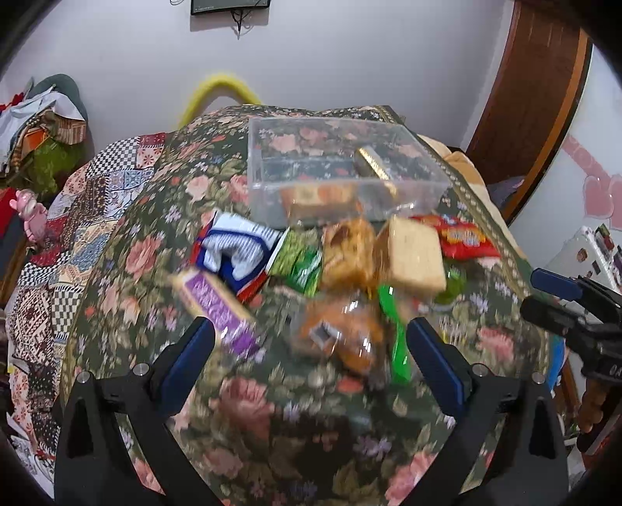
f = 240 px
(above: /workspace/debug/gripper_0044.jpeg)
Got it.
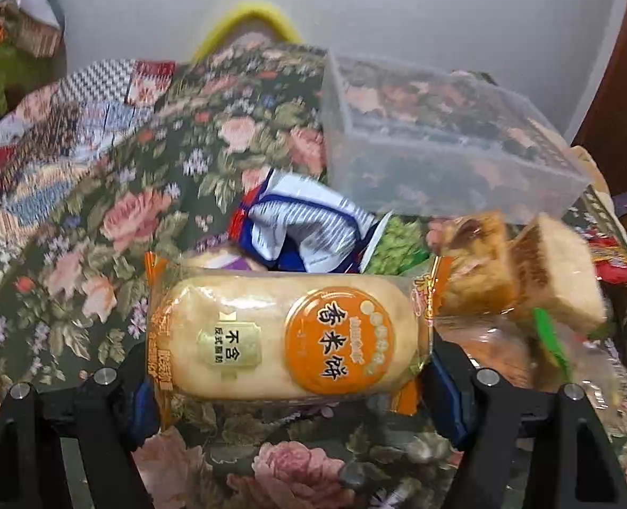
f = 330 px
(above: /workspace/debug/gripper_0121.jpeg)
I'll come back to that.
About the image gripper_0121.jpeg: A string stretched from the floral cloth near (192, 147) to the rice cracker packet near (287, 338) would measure 240 millimeters.
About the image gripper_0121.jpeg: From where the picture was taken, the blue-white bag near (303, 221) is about 186 millimeters away.
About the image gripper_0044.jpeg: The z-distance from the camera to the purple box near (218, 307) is 202 millimeters.
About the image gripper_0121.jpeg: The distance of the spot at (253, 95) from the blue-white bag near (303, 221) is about 221 millimeters.
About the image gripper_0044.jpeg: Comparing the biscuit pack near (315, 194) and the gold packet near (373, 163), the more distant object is the gold packet.
